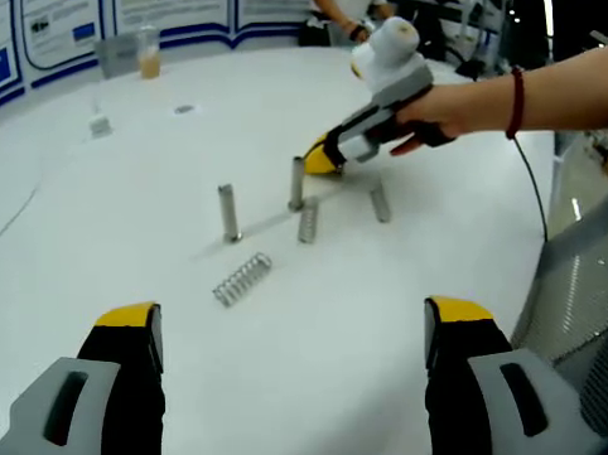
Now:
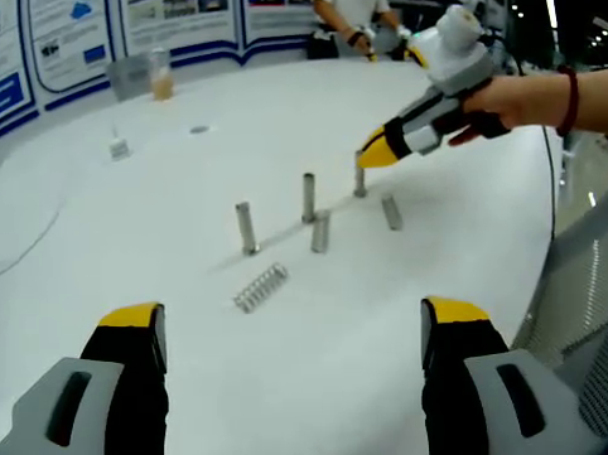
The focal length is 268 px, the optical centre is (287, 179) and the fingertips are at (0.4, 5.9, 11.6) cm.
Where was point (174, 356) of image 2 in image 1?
[169, 355]
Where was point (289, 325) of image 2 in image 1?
[273, 321]
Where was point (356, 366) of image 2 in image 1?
[344, 366]
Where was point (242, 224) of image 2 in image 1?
[225, 209]
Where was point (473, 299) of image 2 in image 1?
[476, 298]
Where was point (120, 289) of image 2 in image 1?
[98, 276]
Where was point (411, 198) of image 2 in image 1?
[399, 190]
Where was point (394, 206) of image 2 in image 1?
[382, 197]
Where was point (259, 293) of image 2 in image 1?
[240, 285]
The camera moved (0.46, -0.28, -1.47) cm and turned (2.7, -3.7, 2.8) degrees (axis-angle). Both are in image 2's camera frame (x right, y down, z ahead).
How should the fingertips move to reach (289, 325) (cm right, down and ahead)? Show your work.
In image 1: (273, 321)
Lens distortion: too large to triangulate
Depth ≈ 18.9 cm
Right of the camera ≈ 0.1 cm
Down from the camera ≈ 11.6 cm
From the fingertips = (right, down, depth) - fingertips = (0.1, 11.6, 18.9) - (0.4, 5.9, 11.6) = (-0.3, 5.7, 7.3) cm
Between the fingers? no
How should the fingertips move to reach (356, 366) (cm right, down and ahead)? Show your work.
In image 1: (344, 366)
Lens distortion: too large to triangulate
Depth ≈ 15.5 cm
Right of the camera ≈ 5.0 cm
Down from the camera ≈ 13.6 cm
From the fingertips = (right, down, depth) - fingertips = (5.0, 13.6, 15.5) - (0.4, 5.9, 11.6) = (4.6, 7.7, 3.9) cm
Between the fingers? no
